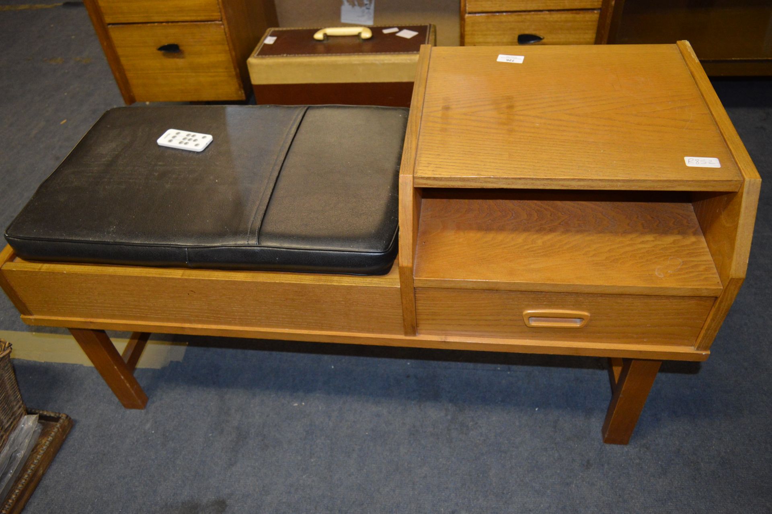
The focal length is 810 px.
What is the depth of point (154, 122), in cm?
140.3
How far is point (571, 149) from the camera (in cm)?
108.1
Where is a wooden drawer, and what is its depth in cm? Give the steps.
Location: (568, 322)
Edges: (417, 310), (705, 320)
Size in pixels = sqrt((705 - 417)**2 + (320 - 310)**2) = 288 px
Physical size ~ 40.6 cm
Depth = focal length * physical size / size in pixels = 810 * 40.6 / 288 = 114.2 cm
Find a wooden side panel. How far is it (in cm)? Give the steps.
Location: (210, 296)
Edges: (9, 283), (401, 311)
Size in pixels = sqrt((401 - 9)**2 + (311 - 283)**2) = 393 px
Physical size ~ 59.0 cm
Depth = focal length * physical size / size in pixels = 810 * 59.0 / 393 = 121.6 cm
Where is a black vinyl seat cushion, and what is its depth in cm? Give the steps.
Location: (224, 193)
Edges: (24, 208), (397, 177)
Size in pixels = sqrt((397 - 24)**2 + (208 - 177)**2) = 374 px
Physical size ~ 57.0 cm
Depth = focal length * physical size / size in pixels = 810 * 57.0 / 374 = 123.4 cm
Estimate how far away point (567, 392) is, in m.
1.464
